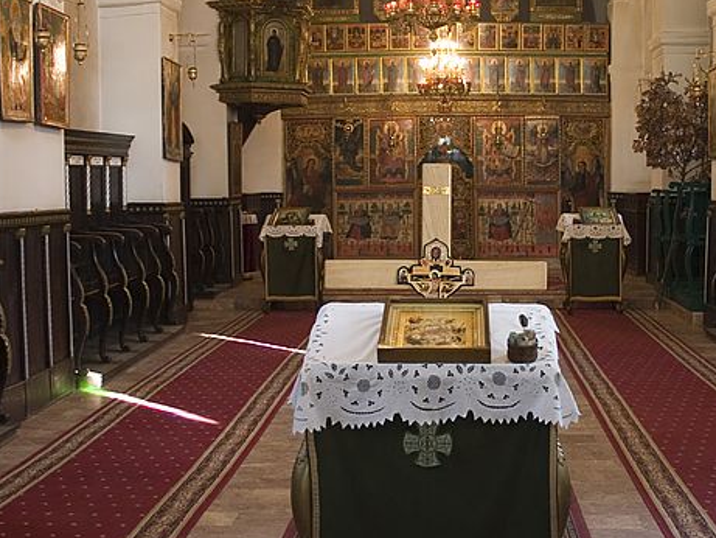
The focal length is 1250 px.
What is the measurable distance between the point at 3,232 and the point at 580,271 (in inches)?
324

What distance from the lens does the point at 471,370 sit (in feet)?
12.8

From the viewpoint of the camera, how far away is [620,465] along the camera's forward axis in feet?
23.0

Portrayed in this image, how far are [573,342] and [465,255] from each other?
11.5 m

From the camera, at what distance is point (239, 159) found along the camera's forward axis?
2039 centimetres

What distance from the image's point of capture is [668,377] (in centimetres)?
1005

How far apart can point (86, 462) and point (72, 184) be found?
5180mm

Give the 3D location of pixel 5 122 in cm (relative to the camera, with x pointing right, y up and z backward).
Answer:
(-235, 98, -845)

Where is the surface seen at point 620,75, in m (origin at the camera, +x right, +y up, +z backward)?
(4.73, 3.49, -22.29)

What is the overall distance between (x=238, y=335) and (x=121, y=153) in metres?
2.37

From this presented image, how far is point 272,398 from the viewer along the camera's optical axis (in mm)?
9287

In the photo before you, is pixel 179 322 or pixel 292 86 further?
pixel 292 86

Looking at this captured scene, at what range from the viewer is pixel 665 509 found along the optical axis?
606 cm

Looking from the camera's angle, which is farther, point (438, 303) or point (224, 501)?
point (224, 501)

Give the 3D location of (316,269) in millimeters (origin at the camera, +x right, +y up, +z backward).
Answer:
(-503, -10, -15109)

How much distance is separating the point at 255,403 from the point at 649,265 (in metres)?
11.9

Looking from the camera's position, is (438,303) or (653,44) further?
(653,44)

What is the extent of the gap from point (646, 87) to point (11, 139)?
14.3 m

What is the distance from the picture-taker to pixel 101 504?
6.33m

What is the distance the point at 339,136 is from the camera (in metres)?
24.0

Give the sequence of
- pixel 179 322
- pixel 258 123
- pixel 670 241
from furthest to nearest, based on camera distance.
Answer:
pixel 258 123 > pixel 670 241 > pixel 179 322

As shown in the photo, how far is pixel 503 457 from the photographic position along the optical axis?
13.0ft

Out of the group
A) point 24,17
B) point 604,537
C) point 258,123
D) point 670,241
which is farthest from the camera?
point 258,123
